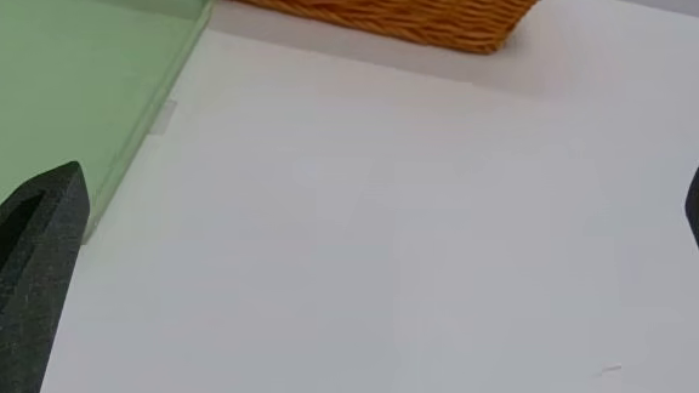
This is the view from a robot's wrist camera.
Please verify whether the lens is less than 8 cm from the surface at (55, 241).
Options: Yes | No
No
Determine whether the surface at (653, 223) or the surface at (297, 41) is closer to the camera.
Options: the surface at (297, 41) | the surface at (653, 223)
the surface at (653, 223)
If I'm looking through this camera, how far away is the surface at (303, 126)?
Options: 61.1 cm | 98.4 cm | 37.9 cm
37.9 cm
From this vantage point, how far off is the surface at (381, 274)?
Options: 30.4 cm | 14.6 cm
30.4 cm
